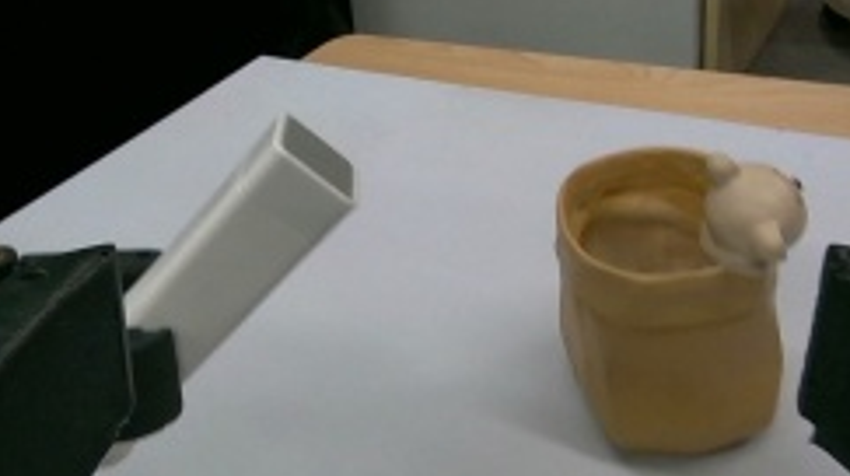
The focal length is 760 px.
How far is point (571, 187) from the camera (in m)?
0.271
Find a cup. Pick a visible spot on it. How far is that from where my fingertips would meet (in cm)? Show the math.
Where the fingertips would meet: at (454, 267), depth ≈ 11.2 cm
Cup: at (669, 330), depth ≈ 22.8 cm
Forward = object depth − fingertip depth = 22.8 − 11.2 = 11.6 cm
Right of the fingertips ≈ 7.4 cm
Down from the fingertips ≈ 2.6 cm
Total distance = √(forward² + right² + down²) = √(11.6² + 7.4² + 2.6²) = 14.0 cm
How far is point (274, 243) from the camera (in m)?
0.144
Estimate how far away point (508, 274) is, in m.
0.355
